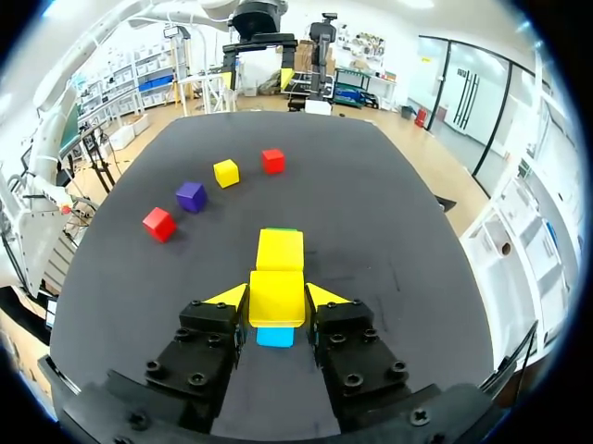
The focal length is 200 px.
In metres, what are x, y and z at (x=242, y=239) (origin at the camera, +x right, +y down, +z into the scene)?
(-0.051, 0.029, 0.238)

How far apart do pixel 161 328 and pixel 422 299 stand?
30.6 centimetres

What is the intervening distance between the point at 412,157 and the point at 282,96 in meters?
2.693

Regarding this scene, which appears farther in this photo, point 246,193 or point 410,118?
point 410,118

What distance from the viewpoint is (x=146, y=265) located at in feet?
0.653

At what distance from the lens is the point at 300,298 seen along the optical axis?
9.8cm

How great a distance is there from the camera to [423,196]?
31.9 cm

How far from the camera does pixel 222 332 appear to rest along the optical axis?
2.45 inches

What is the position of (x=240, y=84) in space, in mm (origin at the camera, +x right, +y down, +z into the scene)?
(-875, -2653, 3257)

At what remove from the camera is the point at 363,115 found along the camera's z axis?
3.040 m

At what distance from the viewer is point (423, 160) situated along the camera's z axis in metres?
2.119

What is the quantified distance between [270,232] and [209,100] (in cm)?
299.5

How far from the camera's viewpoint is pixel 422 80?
283.4 centimetres

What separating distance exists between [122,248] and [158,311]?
0.120m

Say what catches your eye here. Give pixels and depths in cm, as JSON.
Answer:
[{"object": "carried yellow cube", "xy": [277, 298], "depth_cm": 9.9}]

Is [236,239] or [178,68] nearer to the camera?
[236,239]

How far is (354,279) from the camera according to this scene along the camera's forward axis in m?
0.207

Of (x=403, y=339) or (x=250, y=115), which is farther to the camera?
(x=250, y=115)
